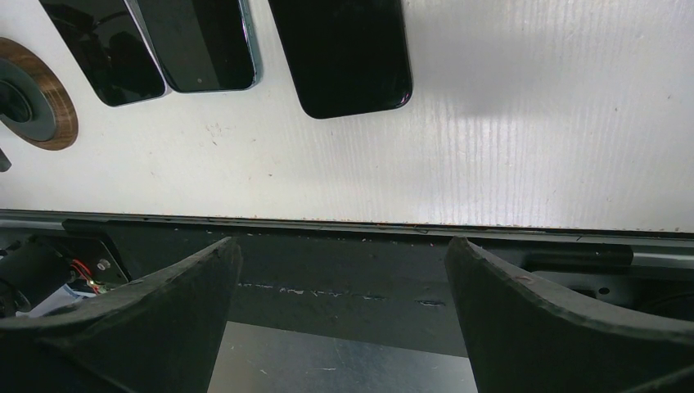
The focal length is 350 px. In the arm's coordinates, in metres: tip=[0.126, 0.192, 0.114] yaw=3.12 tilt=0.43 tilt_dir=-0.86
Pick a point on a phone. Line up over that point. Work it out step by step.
Phone: pixel (340, 34)
Going straight down, the gripper lands at: (391, 146)
Gap right in the image ≈ -0.030 m
Gap up in the image ≈ 0.067 m
Image right, in the arm's axes = (cos(yaw), sin(yaw)) = (cos(3.12), sin(3.12)) = (-1.000, 0.022)
Image up, in the arm's axes = (-sin(yaw), cos(yaw)) = (-0.022, -1.000)
Move = gap right × image right + gap up × image up = -0.030 × (-1.000, 0.022) + 0.067 × (-0.022, -1.000) = (0.029, -0.068) m
Goal = tip + move = (0.126, 0.192) + (0.029, -0.068) = (0.155, 0.124) m
Distance to move = √(0.029² + (-0.068)²) = 0.074 m
Lined up before the move (within 0.02 m)? 0.074 ≥ 0.02, so no
